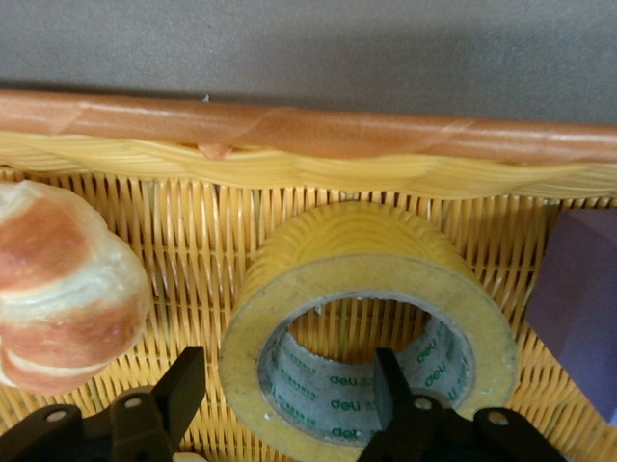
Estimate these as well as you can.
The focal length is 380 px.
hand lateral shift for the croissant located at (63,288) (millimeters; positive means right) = -78
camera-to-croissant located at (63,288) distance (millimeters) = 131
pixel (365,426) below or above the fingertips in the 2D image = below
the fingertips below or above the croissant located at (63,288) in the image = below
